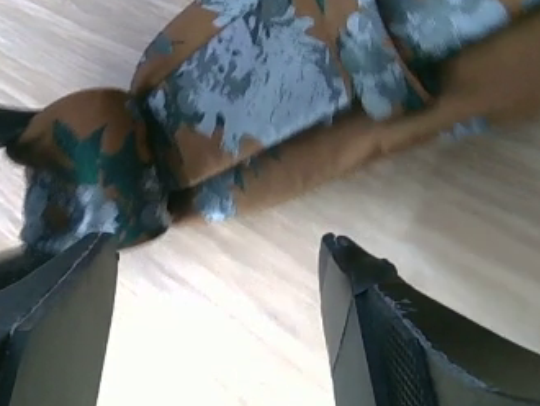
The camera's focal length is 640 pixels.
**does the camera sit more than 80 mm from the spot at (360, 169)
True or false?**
True.

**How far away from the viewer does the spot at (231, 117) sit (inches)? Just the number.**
6.6

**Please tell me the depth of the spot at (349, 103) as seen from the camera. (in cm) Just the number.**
14.2

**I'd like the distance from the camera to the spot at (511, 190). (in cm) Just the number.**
13.8

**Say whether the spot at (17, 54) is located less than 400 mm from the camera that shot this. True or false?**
True.

